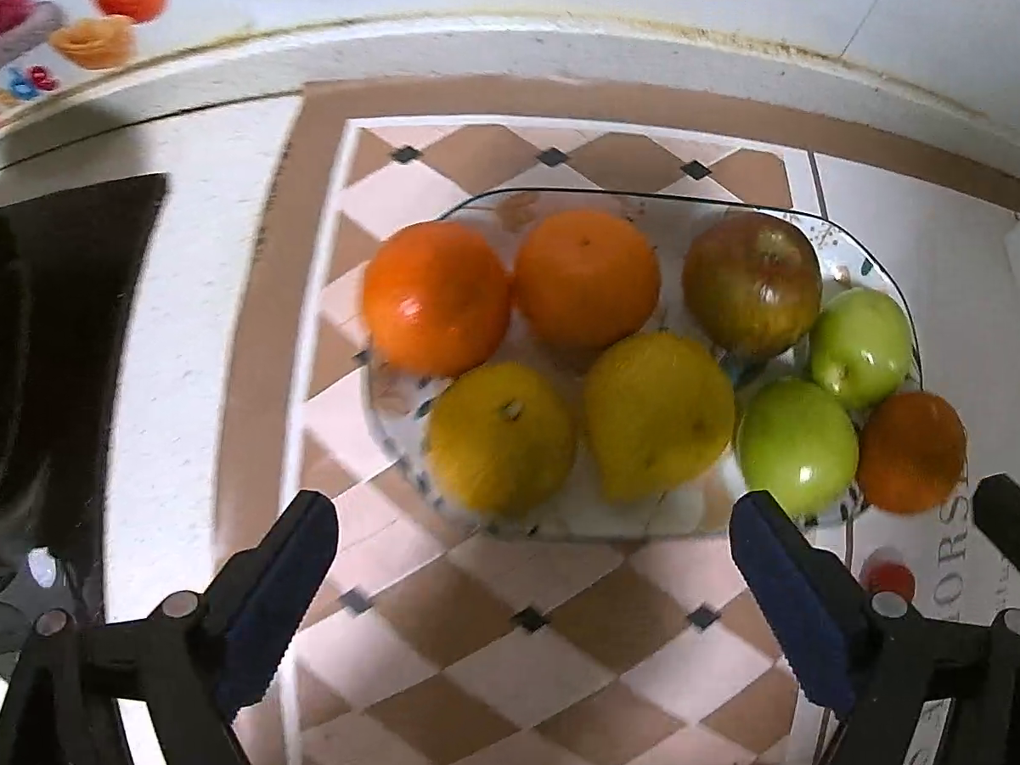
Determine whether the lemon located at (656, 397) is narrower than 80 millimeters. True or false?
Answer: true
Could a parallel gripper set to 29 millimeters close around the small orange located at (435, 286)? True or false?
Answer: false
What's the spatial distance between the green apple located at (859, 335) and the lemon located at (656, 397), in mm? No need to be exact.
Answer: 101 millimeters
